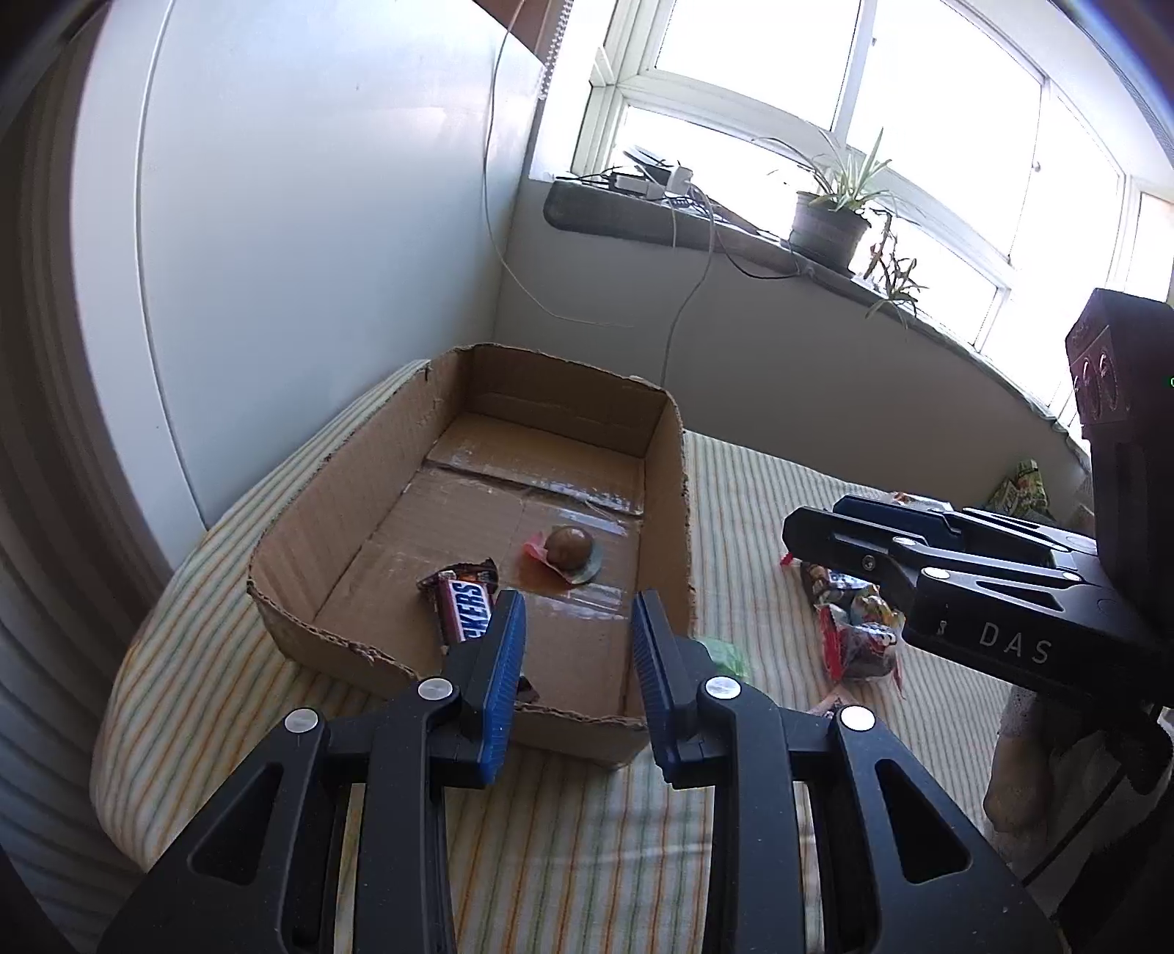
<question>Which side of the potted plant would I tap, right or left as seen in the image, to move it closer to the round brown sweet?</question>
<answer>Right.</answer>
<question>To slide the round brown sweet horizontally in the image until it touches the potted plant, which way does the round brown sweet move, left or right?</question>
<answer>Right.</answer>
<question>Rebuilding this photo as paper cutout layers, should the round brown sweet be placed behind the potted plant?</question>
<answer>No.</answer>
<question>Suppose you tipped the photo onto its side so its top edge faced right. Which of the potted plant or the round brown sweet would sit nearer the right edge?</question>
<answer>The potted plant.</answer>
